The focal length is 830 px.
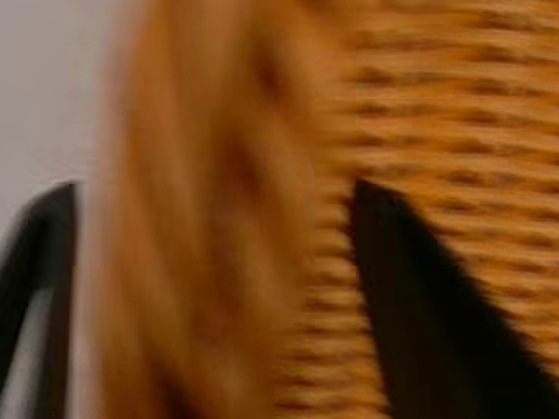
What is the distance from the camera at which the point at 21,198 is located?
0.445ft

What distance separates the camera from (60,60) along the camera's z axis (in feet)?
0.419

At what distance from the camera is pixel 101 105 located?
132mm

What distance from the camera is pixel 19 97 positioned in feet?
0.418
